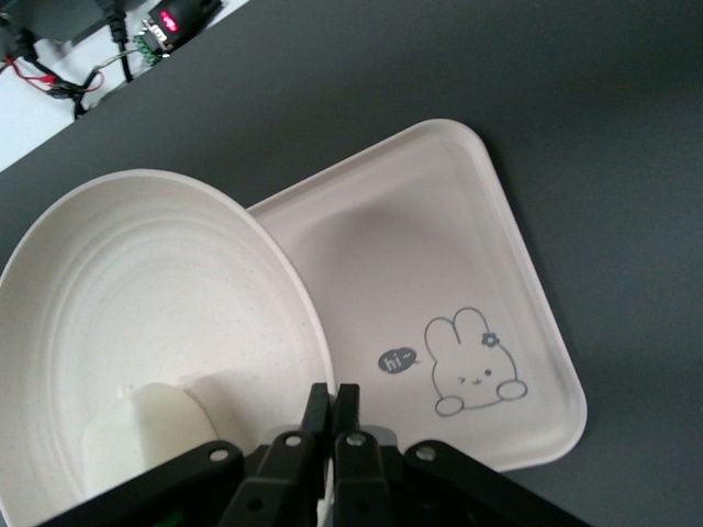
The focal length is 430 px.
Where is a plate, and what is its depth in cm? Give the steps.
Position in the image: (401, 238)
Endpoints: (356, 156), (512, 468)
Span in pixels = √((512 - 356)² + (468 - 156)²) = 349 px
True span ≈ 22.4 cm
Depth = focal length × true span / span in pixels = 430 × 22.4 / 349 = 27.6 cm
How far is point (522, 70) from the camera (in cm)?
26.4
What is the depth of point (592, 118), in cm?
25.0
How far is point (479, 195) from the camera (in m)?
0.27
